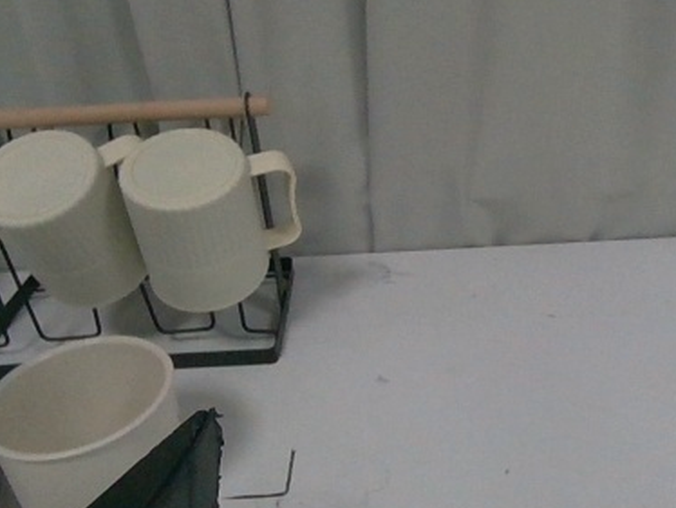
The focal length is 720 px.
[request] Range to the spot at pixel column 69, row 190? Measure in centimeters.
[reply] 44.8
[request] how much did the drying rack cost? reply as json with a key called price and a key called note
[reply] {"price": null, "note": "can't tell the price from a photo"}
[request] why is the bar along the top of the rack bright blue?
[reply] it isn't blue, the bar is a light wood colour.
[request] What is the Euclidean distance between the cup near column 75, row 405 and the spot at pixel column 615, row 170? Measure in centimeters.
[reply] 44.8
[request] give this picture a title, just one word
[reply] mugs
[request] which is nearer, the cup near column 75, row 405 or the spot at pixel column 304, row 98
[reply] cup near column 75, row 405
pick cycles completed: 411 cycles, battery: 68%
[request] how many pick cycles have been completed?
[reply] 411 pick cycles have been completed.
